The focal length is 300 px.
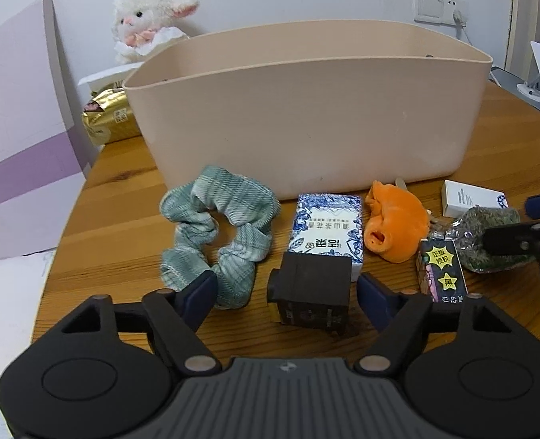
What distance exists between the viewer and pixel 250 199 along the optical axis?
18.1cm

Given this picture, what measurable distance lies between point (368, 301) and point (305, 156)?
116 millimetres

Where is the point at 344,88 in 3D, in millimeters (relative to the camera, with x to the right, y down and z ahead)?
(45, -80, 167)

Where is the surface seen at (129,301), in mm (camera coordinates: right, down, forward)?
(-104, 61, 196)

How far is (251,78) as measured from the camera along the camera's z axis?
0.523 ft

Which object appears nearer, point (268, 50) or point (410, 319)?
point (410, 319)

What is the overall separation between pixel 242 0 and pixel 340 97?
47.7 cm

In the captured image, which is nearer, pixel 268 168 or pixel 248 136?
pixel 248 136

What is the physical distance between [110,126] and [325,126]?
336mm

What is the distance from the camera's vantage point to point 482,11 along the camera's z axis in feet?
1.667

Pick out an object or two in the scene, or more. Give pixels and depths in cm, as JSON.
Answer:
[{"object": "beige bin", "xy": [308, 113], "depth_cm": 17.9}]

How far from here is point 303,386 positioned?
54 millimetres

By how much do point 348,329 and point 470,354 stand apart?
11.4 cm

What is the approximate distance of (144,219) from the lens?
0.259 meters

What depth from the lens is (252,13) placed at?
0.493 m

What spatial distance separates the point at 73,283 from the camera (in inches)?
8.33

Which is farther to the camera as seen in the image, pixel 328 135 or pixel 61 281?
pixel 61 281

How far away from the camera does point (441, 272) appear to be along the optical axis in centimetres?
15.4
